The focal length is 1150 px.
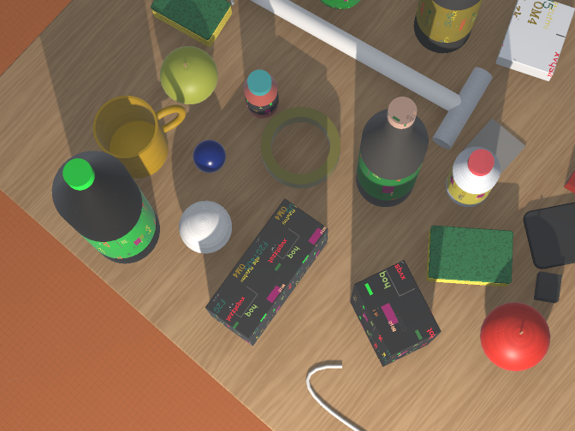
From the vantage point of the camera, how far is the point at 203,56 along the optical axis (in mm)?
1463

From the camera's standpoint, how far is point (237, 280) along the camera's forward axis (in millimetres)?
1365

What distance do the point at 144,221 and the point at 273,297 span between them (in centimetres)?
17.7

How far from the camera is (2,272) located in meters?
2.21

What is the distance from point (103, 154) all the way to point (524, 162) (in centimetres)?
55.9

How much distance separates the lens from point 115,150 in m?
1.50

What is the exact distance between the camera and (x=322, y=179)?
1470 millimetres

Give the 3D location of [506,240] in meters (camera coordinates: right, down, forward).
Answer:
(0.273, 0.031, 1.433)

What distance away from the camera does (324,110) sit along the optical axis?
59.30 inches

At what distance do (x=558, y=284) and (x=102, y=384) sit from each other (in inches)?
40.35

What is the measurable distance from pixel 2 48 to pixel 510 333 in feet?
4.40

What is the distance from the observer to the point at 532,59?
1.48m

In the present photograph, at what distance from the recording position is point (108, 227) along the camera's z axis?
1.25 metres

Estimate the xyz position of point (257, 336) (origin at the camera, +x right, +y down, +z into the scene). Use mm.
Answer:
(-38, 150, 1418)

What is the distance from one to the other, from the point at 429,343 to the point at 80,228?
0.46 m

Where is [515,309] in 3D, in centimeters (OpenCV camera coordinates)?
(27.4, 11.2, 138.1)

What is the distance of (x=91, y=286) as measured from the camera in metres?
2.19

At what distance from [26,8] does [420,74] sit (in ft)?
3.63
